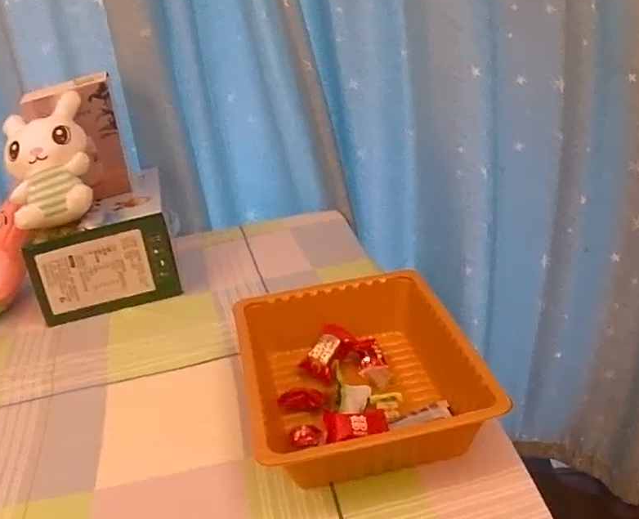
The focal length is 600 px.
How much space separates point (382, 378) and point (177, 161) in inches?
23.42

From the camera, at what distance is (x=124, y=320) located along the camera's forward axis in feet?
2.645

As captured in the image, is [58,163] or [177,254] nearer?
[58,163]

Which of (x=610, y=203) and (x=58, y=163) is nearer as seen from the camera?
(x=58, y=163)

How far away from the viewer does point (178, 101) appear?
3.334 ft

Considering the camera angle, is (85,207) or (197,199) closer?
(85,207)

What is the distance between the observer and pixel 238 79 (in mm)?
1083

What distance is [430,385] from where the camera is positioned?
2.021ft

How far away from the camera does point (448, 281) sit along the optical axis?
1.191m

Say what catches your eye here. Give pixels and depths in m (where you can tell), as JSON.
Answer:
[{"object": "green box", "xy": [105, 270], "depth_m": 0.808}, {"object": "orange tray", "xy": [268, 397]}, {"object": "checked table", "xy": [105, 454], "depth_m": 0.563}]

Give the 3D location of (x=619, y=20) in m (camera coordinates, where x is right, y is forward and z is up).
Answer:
(0.531, 0.942, 0.449)

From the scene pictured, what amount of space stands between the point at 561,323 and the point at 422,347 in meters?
0.727

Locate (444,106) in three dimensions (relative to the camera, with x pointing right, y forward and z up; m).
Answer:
(0.220, 1.042, 0.273)

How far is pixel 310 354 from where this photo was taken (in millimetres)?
646

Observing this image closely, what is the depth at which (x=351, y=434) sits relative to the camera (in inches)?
19.36

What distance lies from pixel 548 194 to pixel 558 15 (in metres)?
0.343

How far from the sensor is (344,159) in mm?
1096

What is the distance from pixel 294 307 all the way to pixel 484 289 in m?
0.592
